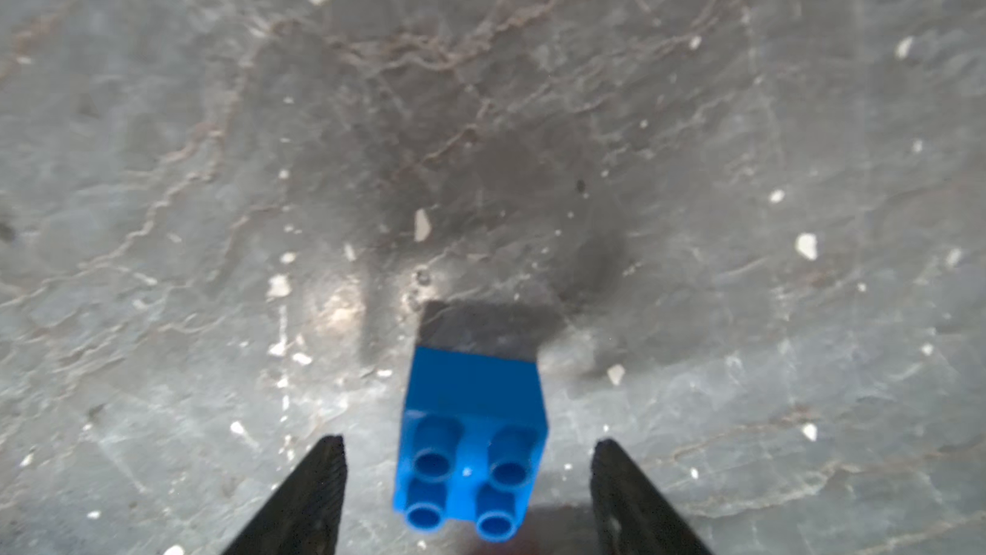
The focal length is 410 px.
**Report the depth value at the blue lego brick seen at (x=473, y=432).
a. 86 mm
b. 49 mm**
a.

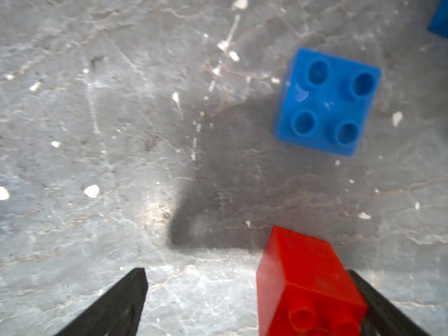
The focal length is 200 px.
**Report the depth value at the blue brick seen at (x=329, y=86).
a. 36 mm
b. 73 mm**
b.

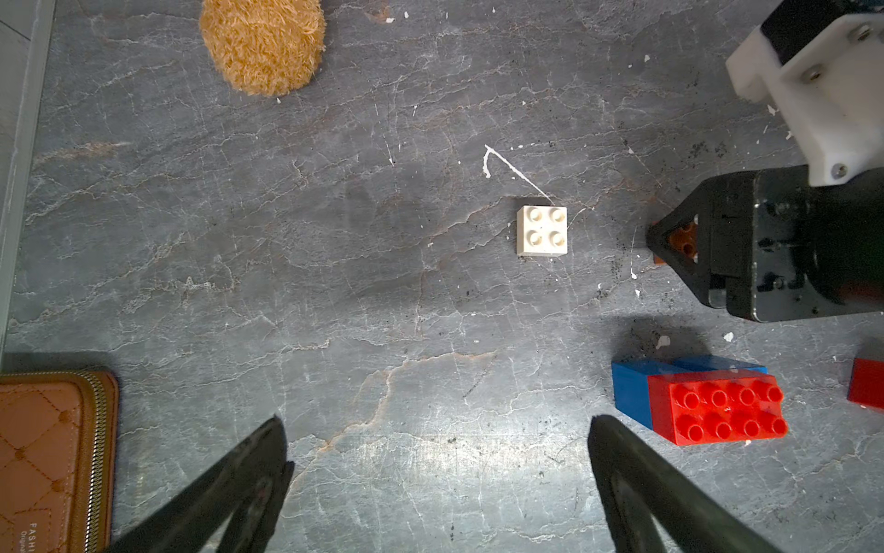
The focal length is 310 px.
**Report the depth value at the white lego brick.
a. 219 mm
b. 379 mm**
a.

